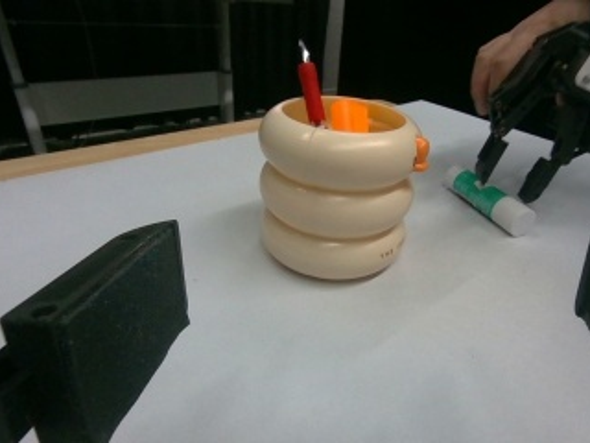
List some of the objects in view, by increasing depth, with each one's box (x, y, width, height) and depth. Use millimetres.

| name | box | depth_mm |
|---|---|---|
| orange plastic object | [413, 137, 17, 35] | 239 |
| red pen | [299, 41, 27, 85] | 263 |
| orange plastic object | [330, 100, 39, 33] | 272 |

